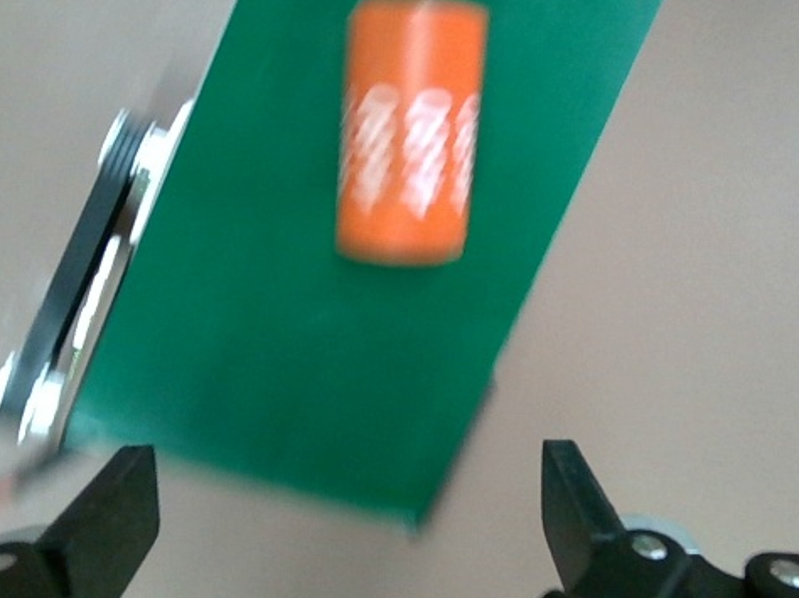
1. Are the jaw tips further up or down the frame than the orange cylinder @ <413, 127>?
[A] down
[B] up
A
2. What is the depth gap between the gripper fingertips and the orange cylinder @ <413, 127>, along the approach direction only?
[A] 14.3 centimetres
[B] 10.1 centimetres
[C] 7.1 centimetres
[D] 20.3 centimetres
C
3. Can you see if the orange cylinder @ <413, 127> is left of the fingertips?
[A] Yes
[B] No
B
